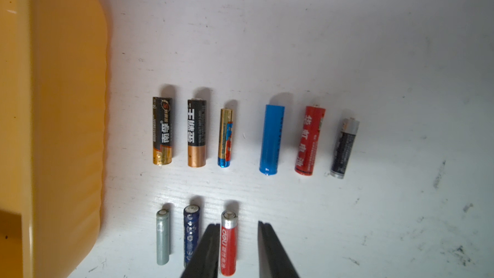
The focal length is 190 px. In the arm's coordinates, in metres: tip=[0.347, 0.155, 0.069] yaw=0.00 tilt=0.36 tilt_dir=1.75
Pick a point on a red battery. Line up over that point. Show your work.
Red battery: at (228, 246)
Spot straight below the gripper: (241, 185)
Gap right in the image ≈ -0.009 m
Gap up in the image ≈ -0.043 m
Image right, in the arm's axes = (cos(yaw), sin(yaw)) = (cos(0.00), sin(0.00)) = (1.000, 0.000)
Image up, in the arm's axes = (-sin(yaw), cos(yaw)) = (0.000, 1.000)
Move = gap right · image right + gap up · image up = -0.009 · (1.000, 0.000) + (-0.043) · (0.000, 1.000) = (-0.009, -0.043) m
Goal = tip + move = (0.347, 0.155) + (-0.009, -0.043) = (0.338, 0.112) m
Distance to move = √((-0.009)² + (-0.043)²) = 0.044 m
Lined up before the move (within 0.02 m)? 0.044 ≥ 0.02, so no
